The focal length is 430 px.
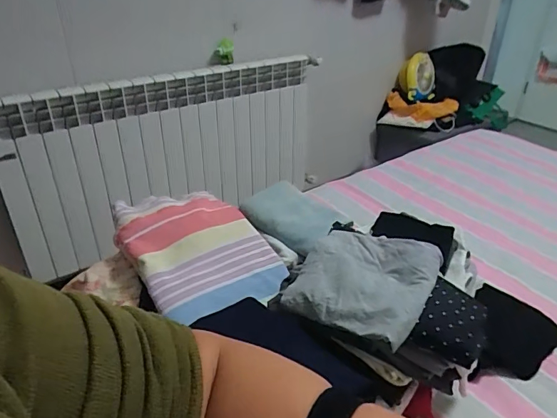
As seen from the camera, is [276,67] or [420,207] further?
[276,67]

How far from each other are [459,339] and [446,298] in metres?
0.078

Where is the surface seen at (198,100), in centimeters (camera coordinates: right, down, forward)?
(-31.1, -42.0, 169.0)

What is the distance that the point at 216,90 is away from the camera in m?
1.783

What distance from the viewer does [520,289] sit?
116.2 centimetres

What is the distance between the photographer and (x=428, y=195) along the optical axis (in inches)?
59.89

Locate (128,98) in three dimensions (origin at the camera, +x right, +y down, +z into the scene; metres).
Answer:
(-0.506, -0.374, 1.468)

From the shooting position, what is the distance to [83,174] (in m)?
1.473

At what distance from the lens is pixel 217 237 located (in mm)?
1026

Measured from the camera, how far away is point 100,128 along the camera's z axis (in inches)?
57.43

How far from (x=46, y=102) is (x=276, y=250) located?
0.887m

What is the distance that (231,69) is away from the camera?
5.704 feet

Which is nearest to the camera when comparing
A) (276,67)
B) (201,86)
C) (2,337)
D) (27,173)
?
(2,337)

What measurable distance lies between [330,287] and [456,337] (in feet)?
0.695

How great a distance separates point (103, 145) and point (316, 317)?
1.065 meters

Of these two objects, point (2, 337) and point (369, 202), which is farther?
point (369, 202)

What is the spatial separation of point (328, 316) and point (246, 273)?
0.287 meters

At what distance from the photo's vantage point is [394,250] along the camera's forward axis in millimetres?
788

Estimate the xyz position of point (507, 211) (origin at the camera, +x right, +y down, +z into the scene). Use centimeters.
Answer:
(76.1, 0.8, 144.4)

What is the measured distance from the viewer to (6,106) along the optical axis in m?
1.302

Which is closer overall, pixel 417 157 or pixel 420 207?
pixel 420 207

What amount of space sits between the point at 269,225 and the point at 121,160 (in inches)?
28.84

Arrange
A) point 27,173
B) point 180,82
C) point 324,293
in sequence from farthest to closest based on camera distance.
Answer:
1. point 180,82
2. point 27,173
3. point 324,293
